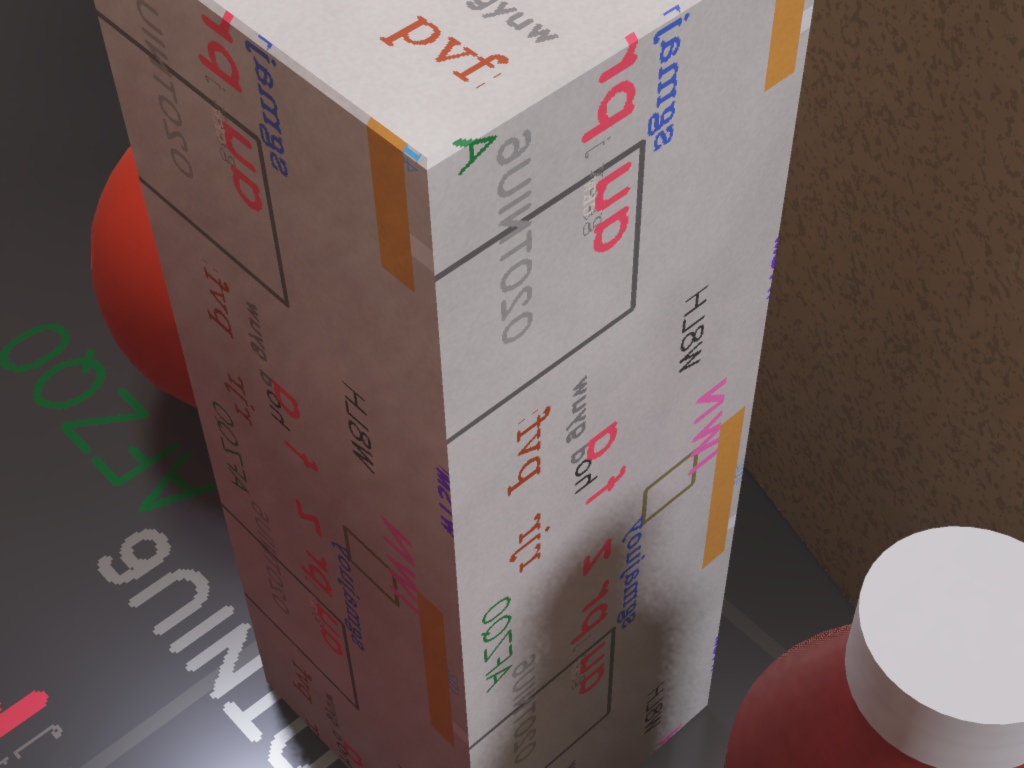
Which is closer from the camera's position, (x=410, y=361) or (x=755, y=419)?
(x=410, y=361)

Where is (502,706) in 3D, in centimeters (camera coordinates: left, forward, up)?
(0.2, 28.6, -5.7)

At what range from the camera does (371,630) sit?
29.2 centimetres

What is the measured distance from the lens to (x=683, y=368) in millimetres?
259

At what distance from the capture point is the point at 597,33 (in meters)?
0.197

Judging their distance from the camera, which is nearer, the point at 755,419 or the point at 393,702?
the point at 393,702

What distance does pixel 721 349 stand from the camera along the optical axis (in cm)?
26.5

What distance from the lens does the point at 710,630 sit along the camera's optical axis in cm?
34.1

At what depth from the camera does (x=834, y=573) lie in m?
0.387

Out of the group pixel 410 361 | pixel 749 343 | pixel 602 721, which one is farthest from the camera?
pixel 602 721

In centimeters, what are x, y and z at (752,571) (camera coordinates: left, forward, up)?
(-5.8, 39.2, -4.5)

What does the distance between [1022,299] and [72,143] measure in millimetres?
317

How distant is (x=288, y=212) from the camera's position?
0.219 m

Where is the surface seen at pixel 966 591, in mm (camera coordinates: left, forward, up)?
(-60, 214, -27)

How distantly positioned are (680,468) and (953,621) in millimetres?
77

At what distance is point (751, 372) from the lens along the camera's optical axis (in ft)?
0.916

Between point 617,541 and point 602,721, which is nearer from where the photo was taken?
point 617,541

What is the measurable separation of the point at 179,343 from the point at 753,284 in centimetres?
16.6

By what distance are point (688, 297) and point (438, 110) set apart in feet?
0.231

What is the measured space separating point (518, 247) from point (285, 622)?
0.151 meters

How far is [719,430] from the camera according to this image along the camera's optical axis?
0.284 metres

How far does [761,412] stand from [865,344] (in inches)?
2.39

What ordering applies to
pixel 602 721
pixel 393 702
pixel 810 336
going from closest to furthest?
pixel 393 702, pixel 602 721, pixel 810 336
